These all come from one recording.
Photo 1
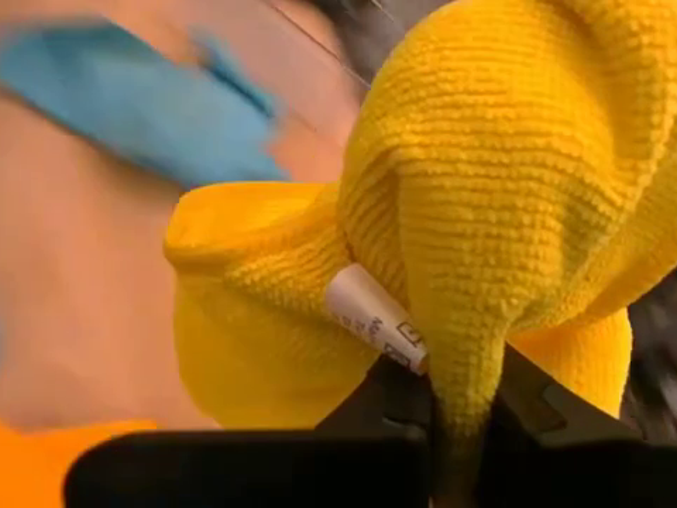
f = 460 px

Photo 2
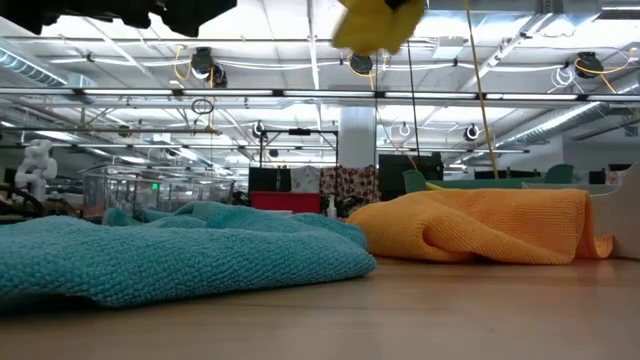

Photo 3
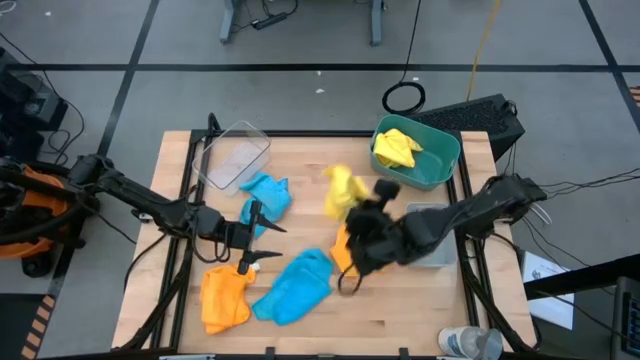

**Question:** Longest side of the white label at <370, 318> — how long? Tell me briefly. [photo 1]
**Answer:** That's around 0.023 m.

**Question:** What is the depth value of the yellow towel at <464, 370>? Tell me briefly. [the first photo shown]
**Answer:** It's 0.074 m away.

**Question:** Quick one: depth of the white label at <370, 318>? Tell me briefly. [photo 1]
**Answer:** Its depth is about 0.081 m.

